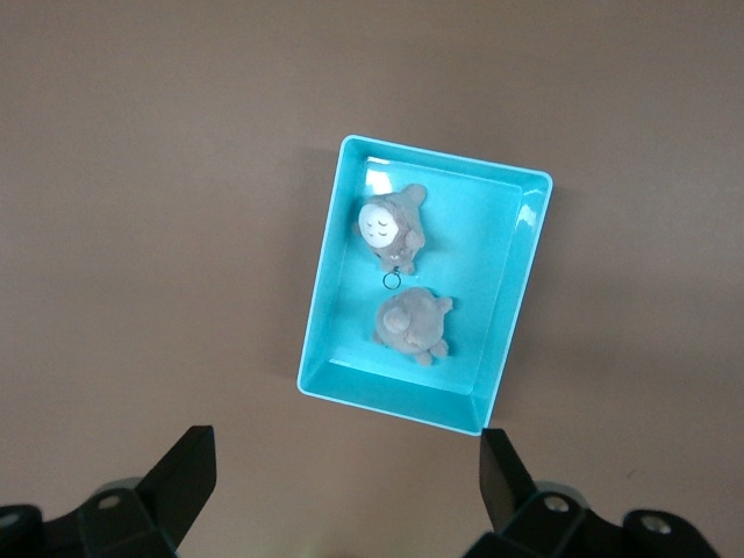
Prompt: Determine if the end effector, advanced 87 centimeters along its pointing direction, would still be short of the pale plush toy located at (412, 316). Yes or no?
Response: No

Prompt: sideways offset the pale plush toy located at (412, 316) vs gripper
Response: Right: 5.5 centimeters

